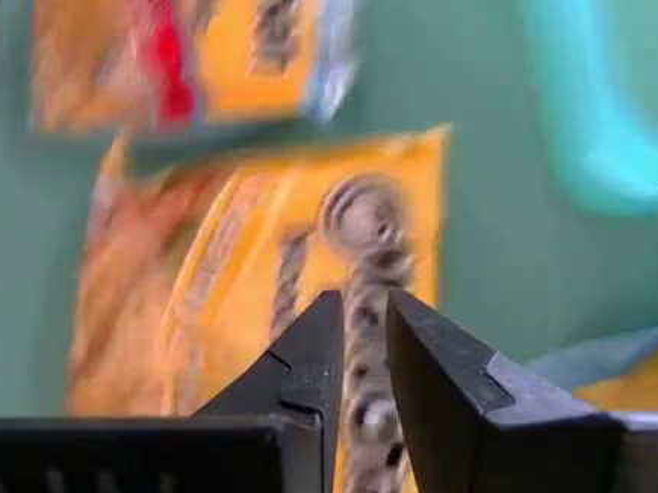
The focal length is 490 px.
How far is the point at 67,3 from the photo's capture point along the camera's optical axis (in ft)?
0.593

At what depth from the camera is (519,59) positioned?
0.171m

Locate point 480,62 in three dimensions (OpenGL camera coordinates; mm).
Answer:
(54, 66, -174)

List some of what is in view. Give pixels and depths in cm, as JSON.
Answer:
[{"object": "yellow packet", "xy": [254, 289], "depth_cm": 13.9}]

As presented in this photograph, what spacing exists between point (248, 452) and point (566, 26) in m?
0.185

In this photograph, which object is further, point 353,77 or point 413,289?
point 353,77

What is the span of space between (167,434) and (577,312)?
0.147m

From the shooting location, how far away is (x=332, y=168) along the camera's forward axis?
0.478ft

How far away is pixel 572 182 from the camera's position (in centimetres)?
15.9

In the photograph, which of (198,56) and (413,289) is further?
(198,56)

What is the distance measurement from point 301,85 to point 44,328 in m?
0.134

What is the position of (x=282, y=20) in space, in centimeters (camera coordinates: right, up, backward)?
(-1.5, 7.4, -15.9)

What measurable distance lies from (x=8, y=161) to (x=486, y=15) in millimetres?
203

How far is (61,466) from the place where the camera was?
3.5cm

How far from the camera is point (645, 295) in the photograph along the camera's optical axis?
149 mm

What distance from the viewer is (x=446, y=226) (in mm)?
165

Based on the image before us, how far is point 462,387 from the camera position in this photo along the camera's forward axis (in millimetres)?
64

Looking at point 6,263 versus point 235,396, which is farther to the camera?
point 6,263
